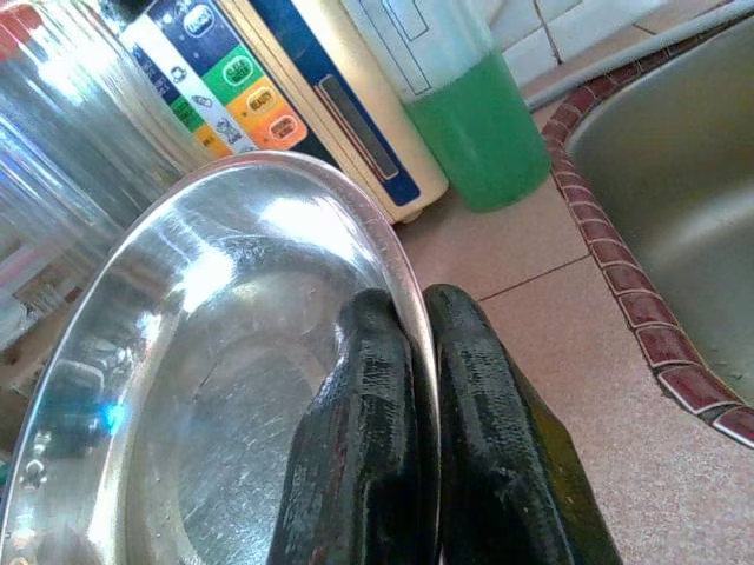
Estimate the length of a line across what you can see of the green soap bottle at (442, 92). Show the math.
Real size ≈ 5.9 cm
Opposite edges: (408, 113), (502, 57)
Apparent size = sqrt((502 - 408)^2 + (113 - 57)^2) = 109 px
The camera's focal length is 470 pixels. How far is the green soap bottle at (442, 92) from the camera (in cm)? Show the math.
Distance from the camera = focal length * real size / apparent size = 470 * 5.9 / 109 = 25.4 cm
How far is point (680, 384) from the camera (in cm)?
14.7
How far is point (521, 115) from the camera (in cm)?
27.3
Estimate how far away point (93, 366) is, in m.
0.18
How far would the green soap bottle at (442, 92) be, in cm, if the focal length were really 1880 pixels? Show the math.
Distance from the camera = focal length * real size / apparent size = 1880 * 5.9 / 109 = 101.8 cm
